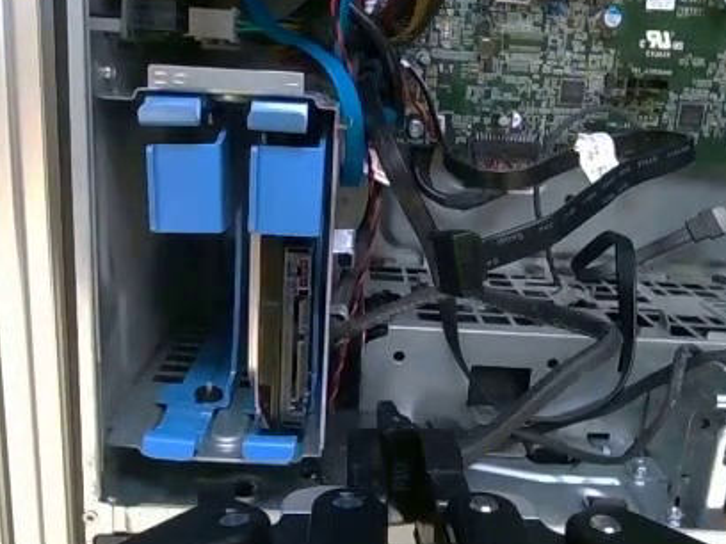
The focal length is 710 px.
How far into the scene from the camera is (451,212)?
35.2 cm

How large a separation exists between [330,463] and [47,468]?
0.791 feet

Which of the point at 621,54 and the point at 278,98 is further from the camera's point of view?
the point at 621,54

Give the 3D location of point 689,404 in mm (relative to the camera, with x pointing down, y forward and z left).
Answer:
(45, 245, -111)

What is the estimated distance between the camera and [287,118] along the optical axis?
0.631 feet

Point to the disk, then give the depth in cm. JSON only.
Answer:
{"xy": [296, 338], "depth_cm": 22.1}

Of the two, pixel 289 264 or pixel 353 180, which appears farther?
pixel 353 180

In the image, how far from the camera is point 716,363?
0.233 metres

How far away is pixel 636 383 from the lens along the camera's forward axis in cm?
26.9

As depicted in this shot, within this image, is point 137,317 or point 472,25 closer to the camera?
point 137,317

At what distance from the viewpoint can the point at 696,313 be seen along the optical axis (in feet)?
1.018

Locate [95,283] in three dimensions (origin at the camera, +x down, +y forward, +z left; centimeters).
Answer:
(0.3, 20.7, 8.0)

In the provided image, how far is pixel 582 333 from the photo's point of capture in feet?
0.923

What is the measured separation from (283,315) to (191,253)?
0.382 ft

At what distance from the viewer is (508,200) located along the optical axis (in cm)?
34.8

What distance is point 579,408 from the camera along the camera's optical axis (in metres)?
0.272

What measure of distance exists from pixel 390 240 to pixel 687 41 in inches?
6.58

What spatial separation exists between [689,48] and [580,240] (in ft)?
0.336
